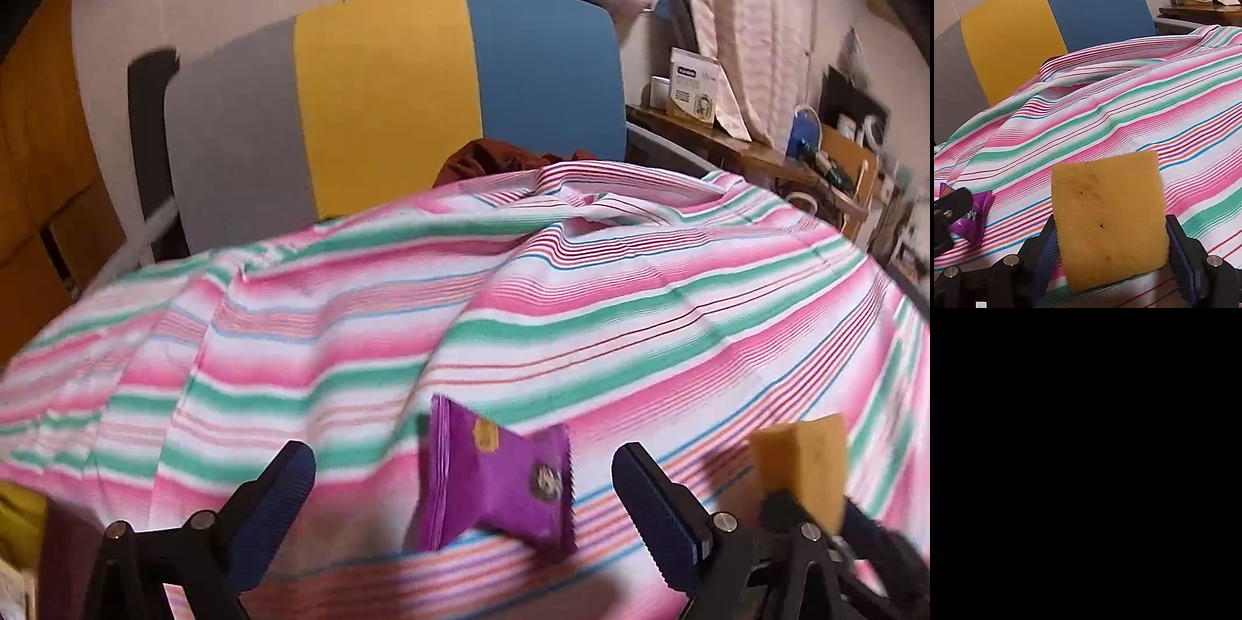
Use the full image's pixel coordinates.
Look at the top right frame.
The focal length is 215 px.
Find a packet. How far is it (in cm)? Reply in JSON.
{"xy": [974, 217], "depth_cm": 15.5}
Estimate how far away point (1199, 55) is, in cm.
31.5
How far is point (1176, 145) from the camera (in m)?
0.178
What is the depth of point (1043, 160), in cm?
21.1
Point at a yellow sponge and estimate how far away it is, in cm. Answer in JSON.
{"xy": [1110, 217], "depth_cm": 10.2}
